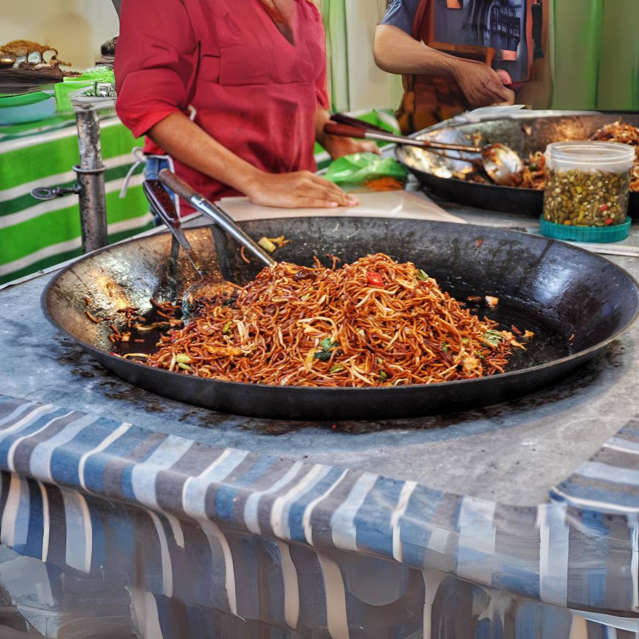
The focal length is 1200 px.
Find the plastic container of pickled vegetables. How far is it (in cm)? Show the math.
Position in the image: (587, 183)
Edge pixels: (544, 219), (631, 146)
Span in the image = sqrt((631 - 544)**2 + (219 - 146)**2) = 114 px
Actual span ~ 16.0 cm
Distance = focal length * actual span / span in the image = 1200 * 16.0 / 114 = 168.4 cm
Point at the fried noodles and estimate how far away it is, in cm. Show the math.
Position in the image: (337, 330)
Edge pixels: (161, 338), (511, 333)
Span in the image = sqrt((511 - 161)**2 + (338 - 333)**2) = 350 px
Actual span ~ 38.1 cm
Distance = focal length * actual span / span in the image = 1200 * 38.1 / 350 = 130.6 cm
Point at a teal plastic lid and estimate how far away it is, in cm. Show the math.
Position in the image: (585, 232)
Edge pixels: (539, 229), (629, 233)
Span in the image = sqrt((629 - 539)**2 + (233 - 229)**2) = 90 px
Actual span ~ 12.9 cm
Distance = focal length * actual span / span in the image = 1200 * 12.9 / 90 = 172.0 cm
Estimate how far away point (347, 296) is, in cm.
130.9
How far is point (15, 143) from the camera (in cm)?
200.8
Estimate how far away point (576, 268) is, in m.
1.413
